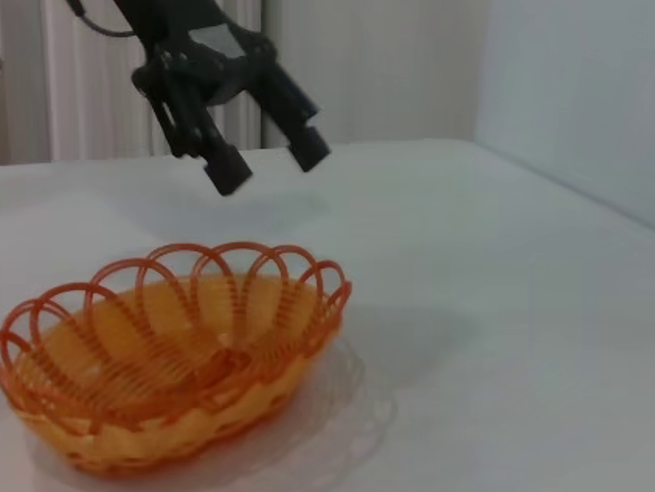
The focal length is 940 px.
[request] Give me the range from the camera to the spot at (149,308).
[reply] I'd say 44.2 cm.
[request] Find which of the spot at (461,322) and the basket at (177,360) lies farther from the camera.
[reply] It would be the spot at (461,322).
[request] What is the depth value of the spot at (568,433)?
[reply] Somewhere near 40.3 cm.
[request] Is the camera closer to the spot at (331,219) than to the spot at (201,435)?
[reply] no
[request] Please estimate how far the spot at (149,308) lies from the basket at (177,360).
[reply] 2.9 cm
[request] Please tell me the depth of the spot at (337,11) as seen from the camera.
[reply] 161.8 cm from the camera.
